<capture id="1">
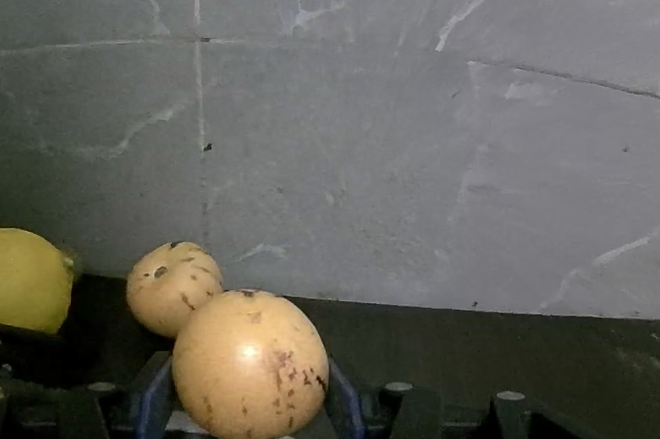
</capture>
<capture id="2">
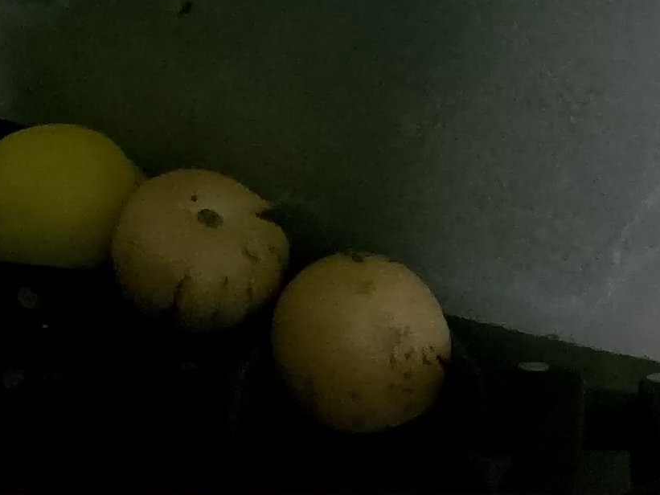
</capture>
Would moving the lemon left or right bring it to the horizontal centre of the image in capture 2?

right

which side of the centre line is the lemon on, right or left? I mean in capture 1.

left

